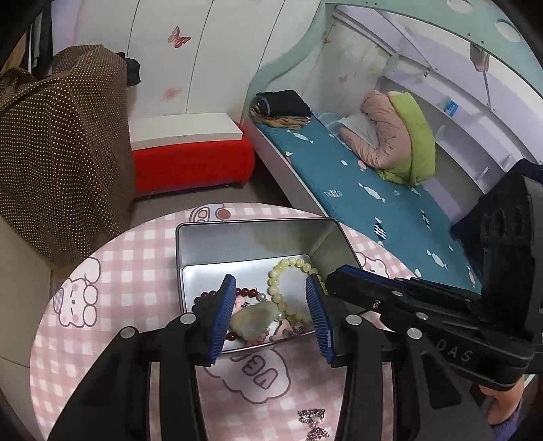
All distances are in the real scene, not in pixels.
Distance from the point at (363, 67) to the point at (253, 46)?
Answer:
96.8 centimeters
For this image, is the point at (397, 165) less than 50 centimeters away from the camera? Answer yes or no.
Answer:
no
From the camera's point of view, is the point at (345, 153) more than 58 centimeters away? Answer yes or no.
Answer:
yes
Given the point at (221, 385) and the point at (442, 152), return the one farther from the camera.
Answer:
the point at (442, 152)
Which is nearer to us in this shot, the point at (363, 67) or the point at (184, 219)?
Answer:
the point at (184, 219)
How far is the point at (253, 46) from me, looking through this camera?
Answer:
90.6 centimeters
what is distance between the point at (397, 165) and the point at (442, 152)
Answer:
55.6 centimeters
